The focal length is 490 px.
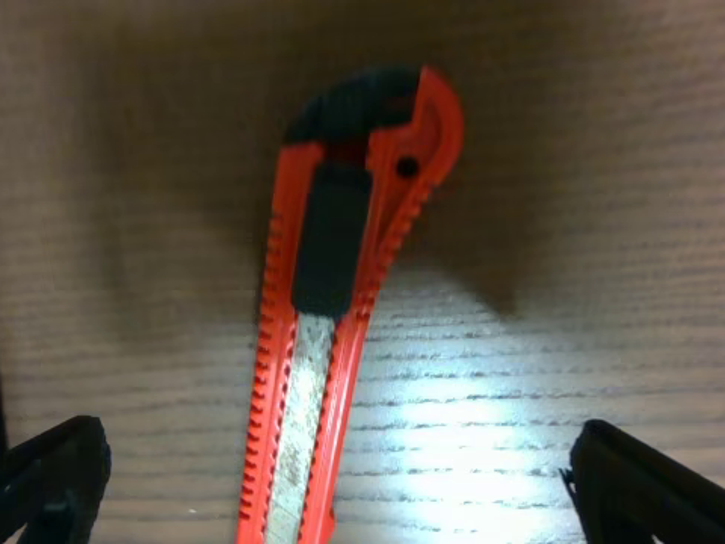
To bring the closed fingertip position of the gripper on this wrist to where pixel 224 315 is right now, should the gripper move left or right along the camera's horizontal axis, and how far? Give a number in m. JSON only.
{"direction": "left", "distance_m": 0.029}

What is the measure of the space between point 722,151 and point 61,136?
15.2 centimetres

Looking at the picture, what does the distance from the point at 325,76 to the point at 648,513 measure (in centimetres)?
10.1

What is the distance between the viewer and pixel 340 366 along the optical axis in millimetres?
117

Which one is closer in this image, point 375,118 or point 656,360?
point 375,118

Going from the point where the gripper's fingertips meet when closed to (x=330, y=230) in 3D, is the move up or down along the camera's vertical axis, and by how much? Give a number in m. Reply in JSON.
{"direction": "up", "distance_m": 0.043}

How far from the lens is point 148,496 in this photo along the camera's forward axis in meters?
0.138

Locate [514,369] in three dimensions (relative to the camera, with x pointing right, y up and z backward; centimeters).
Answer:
(3.8, -2.5, -12.7)

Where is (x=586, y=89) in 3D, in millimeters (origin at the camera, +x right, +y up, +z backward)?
(49, 40, -109)

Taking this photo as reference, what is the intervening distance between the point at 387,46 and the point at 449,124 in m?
0.023

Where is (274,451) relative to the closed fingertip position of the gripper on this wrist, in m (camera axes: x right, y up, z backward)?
(-0.016, -0.012, -0.028)

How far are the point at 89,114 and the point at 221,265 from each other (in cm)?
4.6

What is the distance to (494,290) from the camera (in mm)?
121

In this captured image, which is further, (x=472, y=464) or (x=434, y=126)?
(x=472, y=464)

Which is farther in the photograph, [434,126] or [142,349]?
[142,349]

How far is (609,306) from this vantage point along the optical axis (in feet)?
0.400

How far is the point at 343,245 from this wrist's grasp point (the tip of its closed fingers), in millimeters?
41

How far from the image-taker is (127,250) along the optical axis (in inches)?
4.70

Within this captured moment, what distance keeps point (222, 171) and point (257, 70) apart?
2.4cm

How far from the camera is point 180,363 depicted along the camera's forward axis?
0.417 ft

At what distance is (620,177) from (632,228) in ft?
0.041

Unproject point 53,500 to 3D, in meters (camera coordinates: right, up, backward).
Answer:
(-0.052, -0.038, -0.079)

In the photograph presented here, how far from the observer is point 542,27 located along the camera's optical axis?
0.106 meters

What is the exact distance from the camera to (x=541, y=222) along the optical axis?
117 mm

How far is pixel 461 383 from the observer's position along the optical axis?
128mm
